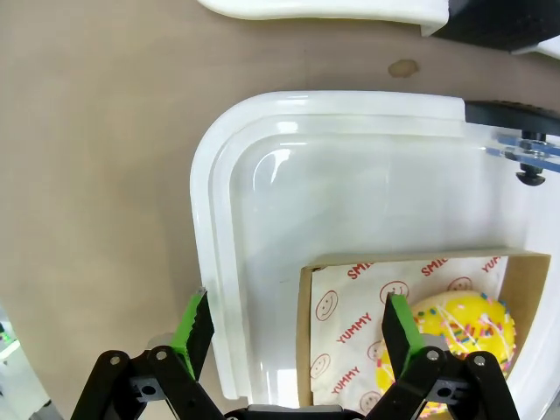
Looking at this photo, what's the depth of the spot at (293, 187)? -> I'd say 16.2 cm.
Please tell me the depth of the yellow donut near (454, 337) as seen from the camera. -> The camera is 14.6 cm from the yellow donut near (454, 337).
How far does the spot at (322, 394) sit from the yellow donut near (454, 337)? -> They're about 10.0 cm apart.
Let me know whether the spot at (402, 211) is farther from the camera than 40 cm. True or false? -> False
